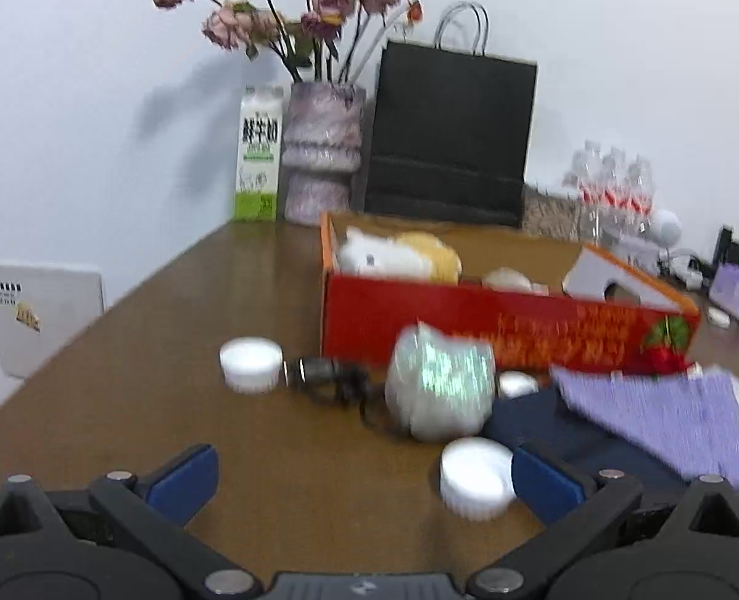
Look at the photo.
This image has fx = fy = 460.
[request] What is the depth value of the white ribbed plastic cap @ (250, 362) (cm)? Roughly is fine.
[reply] 29 centimetres.
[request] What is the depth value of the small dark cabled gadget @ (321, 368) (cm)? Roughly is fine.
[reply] 29 centimetres.
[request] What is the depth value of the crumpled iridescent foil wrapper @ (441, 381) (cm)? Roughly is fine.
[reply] 23 centimetres.
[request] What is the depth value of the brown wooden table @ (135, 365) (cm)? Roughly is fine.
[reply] 30 centimetres.
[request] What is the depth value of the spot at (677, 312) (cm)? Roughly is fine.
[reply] 32 centimetres.
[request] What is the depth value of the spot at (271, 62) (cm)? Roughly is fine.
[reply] 77 centimetres.
